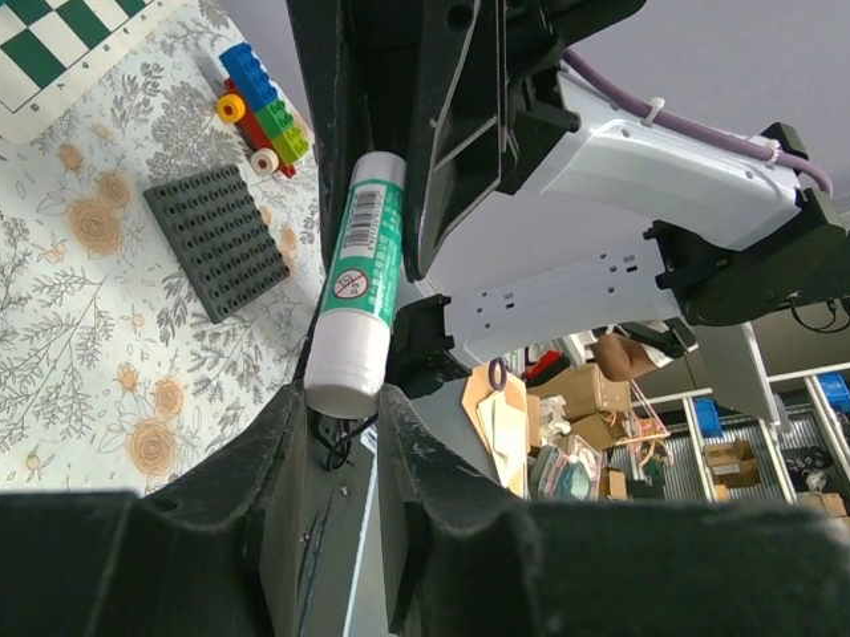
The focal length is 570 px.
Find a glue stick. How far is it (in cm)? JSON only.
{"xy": [344, 374], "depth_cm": 13.4}
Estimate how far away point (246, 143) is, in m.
0.62
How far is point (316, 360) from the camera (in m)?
0.14
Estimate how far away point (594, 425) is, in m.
3.40
